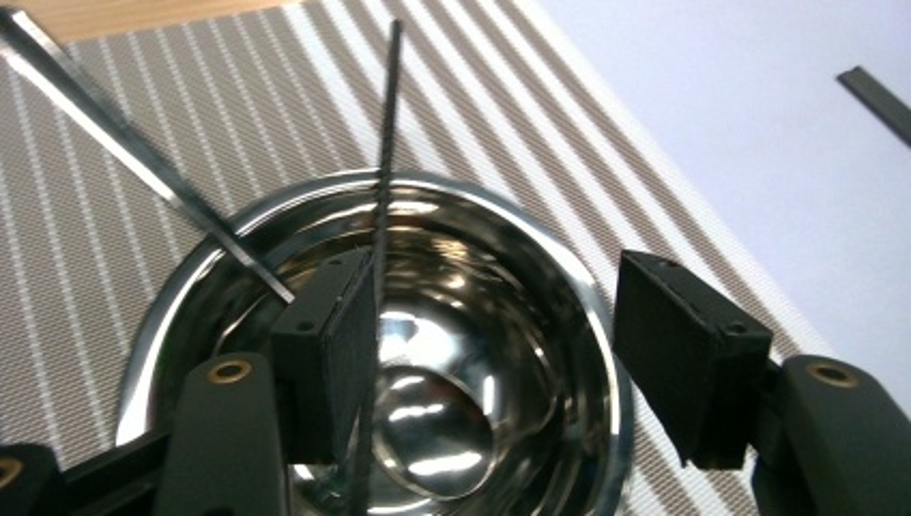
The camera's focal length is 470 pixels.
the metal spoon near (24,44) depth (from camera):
11.1 cm
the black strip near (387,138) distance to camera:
22.9 cm
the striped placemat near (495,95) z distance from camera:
25.4 cm
